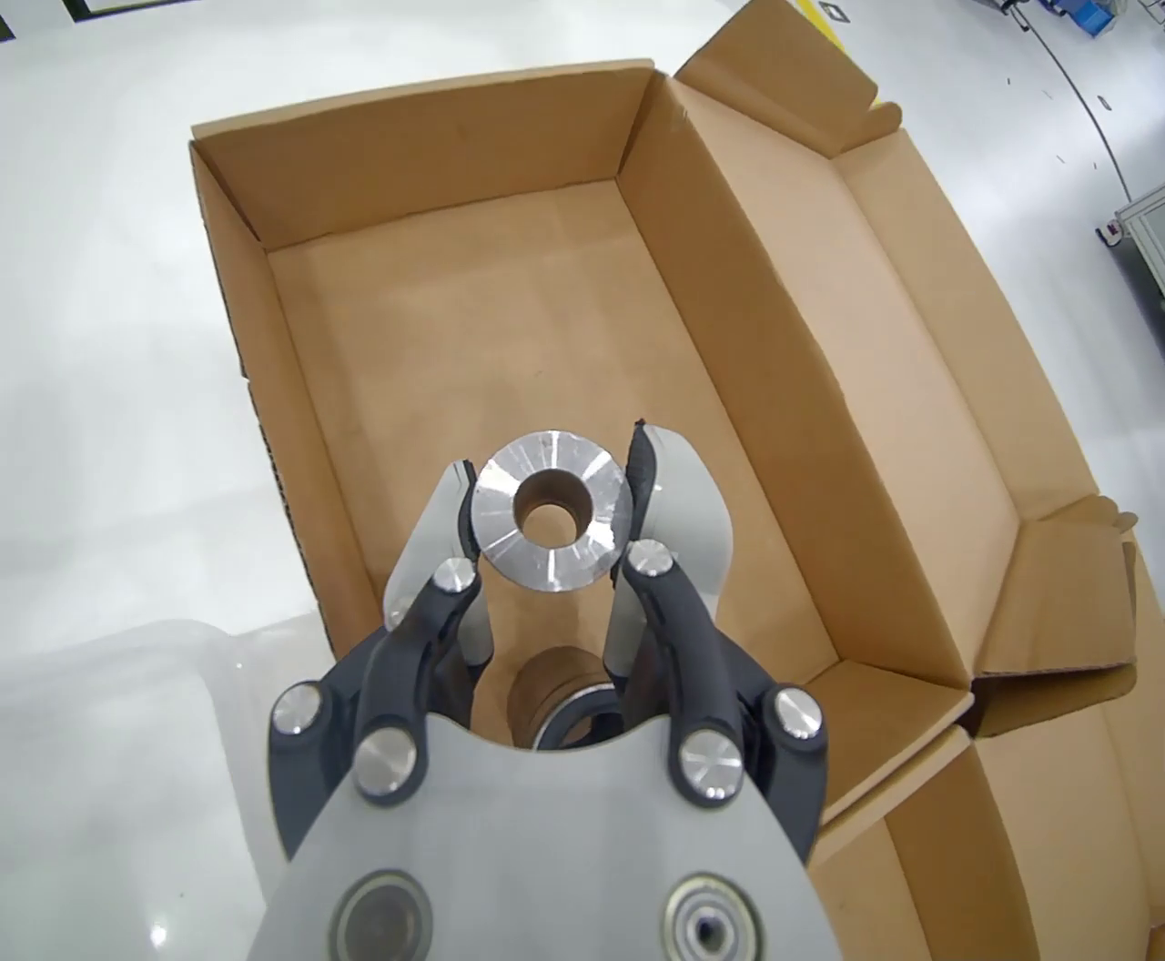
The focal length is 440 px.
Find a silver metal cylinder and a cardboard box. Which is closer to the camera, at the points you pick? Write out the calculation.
Silver metal cylinder: pixel (564, 469), depth ≈ 11.1 cm
Cardboard box: pixel (730, 255), depth ≈ 20.8 cm
Compare the depths: 11.1 < 20.8
Closer: silver metal cylinder
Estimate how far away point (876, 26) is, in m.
1.54
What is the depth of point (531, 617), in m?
0.20
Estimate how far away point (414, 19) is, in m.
0.28
